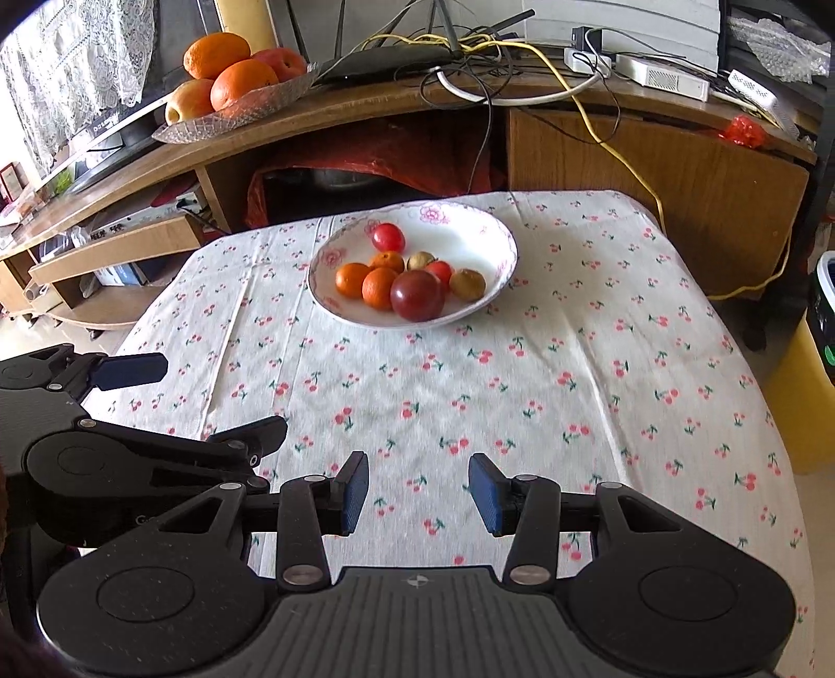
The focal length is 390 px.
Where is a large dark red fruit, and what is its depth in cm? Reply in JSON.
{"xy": [416, 290], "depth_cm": 27.2}
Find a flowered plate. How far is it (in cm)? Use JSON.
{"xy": [465, 236], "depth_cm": 35.1}
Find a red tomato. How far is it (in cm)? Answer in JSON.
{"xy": [386, 236], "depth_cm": 34.3}
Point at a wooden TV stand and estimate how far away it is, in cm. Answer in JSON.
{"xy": [731, 201], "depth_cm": 33.1}
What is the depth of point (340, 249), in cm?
35.2
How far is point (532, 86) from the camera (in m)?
0.310
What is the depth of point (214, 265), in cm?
40.7
